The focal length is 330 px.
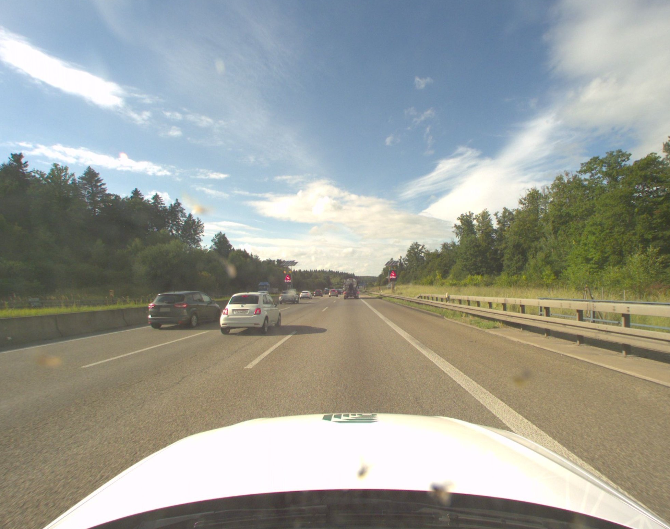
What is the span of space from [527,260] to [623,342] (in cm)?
7918

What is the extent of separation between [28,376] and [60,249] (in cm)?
8816

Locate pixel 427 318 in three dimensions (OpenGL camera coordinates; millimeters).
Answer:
(5049, -2912, -17744)

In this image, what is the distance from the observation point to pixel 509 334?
10.2 meters

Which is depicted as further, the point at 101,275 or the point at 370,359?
the point at 101,275

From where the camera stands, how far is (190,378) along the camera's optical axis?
6078mm

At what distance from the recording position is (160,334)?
12877mm

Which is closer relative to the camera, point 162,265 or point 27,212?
point 162,265

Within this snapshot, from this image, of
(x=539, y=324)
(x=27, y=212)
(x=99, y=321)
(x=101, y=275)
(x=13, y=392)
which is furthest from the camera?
(x=27, y=212)

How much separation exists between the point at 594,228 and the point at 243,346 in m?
58.0

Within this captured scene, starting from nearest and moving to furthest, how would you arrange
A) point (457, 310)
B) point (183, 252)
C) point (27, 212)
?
point (457, 310)
point (183, 252)
point (27, 212)

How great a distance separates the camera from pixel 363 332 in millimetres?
12066

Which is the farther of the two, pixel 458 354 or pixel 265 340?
pixel 265 340

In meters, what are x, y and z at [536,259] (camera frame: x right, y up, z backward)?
(40.53, 0.87, -65.62)

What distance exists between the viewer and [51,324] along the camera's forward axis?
1185 centimetres

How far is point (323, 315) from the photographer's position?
21056mm

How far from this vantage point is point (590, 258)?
52709 mm

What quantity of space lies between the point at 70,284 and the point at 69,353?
54.5 meters

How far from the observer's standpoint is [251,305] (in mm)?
11072

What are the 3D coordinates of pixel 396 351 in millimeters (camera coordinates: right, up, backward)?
(1552, -2162, -8137)

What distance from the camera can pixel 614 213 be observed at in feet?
143

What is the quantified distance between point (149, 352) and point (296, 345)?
384cm

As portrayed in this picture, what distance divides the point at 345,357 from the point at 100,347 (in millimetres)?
7442
